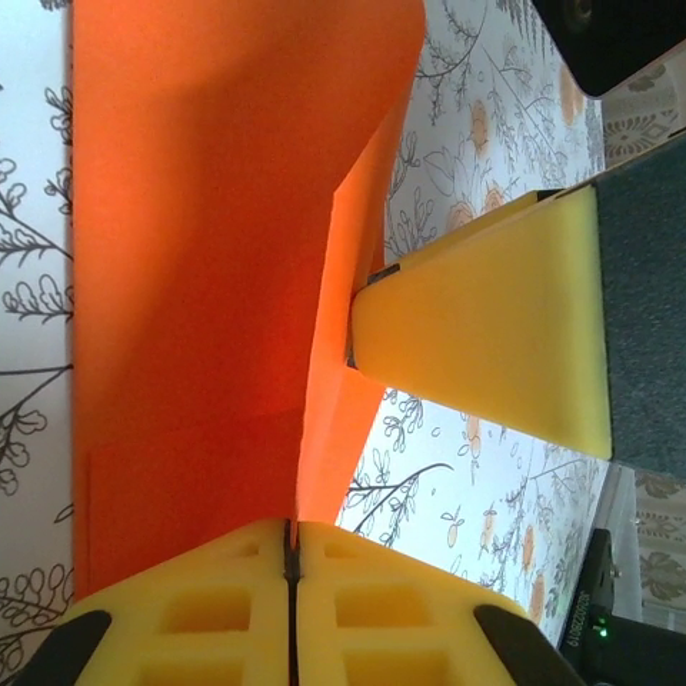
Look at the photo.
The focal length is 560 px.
(1) up or down in the picture so the gripper points at the orange paper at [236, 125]
[A] down
[B] up
Solution: B
(2) Where's the orange paper relative to the claw, left or right?
[A] right
[B] left
Solution: B
(3) If the end effector travels 3 centimetres straight along where it's pointed, does it stop short of the orange paper?
[A] Yes
[B] No
Solution: A
